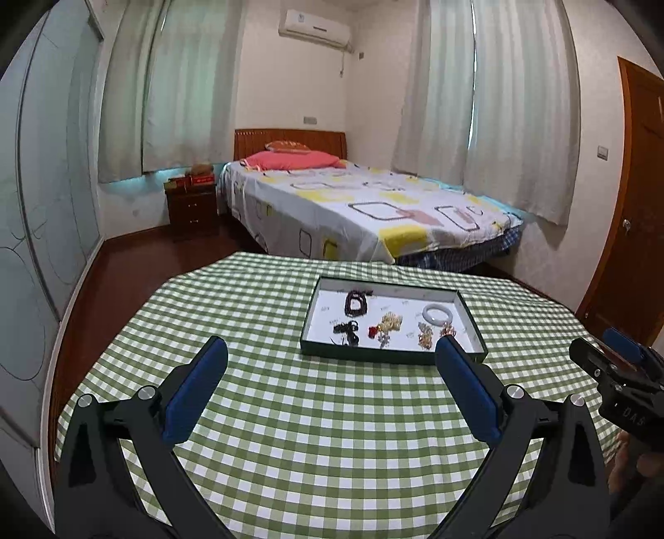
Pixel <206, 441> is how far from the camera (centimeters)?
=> 24.1 centimeters
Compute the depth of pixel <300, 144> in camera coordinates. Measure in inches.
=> 87.2 inches
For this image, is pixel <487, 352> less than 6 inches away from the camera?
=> no
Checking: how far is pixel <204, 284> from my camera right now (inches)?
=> 22.3 inches
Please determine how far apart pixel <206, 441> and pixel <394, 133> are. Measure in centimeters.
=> 267.8 centimeters
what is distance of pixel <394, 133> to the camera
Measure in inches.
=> 89.3 inches
